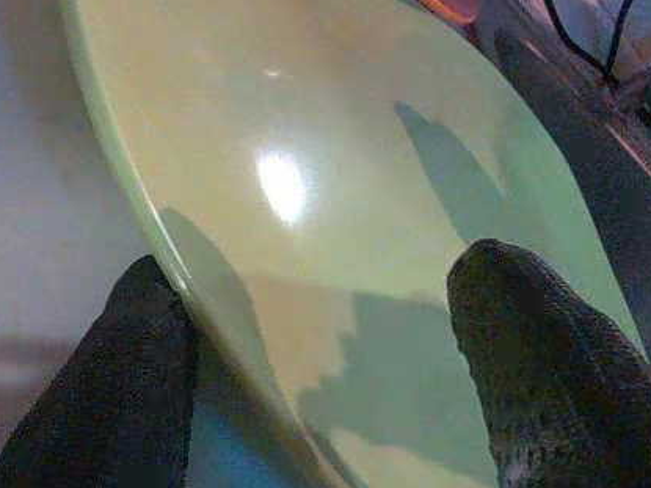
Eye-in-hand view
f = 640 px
[request] Let me know the depth of the green plate near x=300, y=160. I need it in cm. A rough figure will do. Spell it out.
[reply] sixteen centimetres
[request] From the camera's point of view, is the spot at x=645, y=399 or the spot at x=614, y=11 farther away?
[reply] the spot at x=614, y=11
[request] Next: the spot at x=370, y=21 or the spot at x=290, y=143, which is closer to the camera?
[reply] the spot at x=290, y=143
[request] Which is nearer in depth, the spot at x=19, y=90 or the spot at x=135, y=338?
[reply] the spot at x=135, y=338
[request] Tell me the distance from the viewpoint to the spot at x=173, y=396. I need it in cm. A rough figure will do. Spell it out.
[reply] eight centimetres
[request] The spot at x=173, y=396 to the green plate near x=300, y=160, how far? I need it in cm. A rough figure will do. Spell it out.
[reply] nine centimetres
[request] I want to know how far the spot at x=645, y=399 is from the spot at x=135, y=338. I need it in cm. A rough figure will do. Spell it out.
[reply] six centimetres
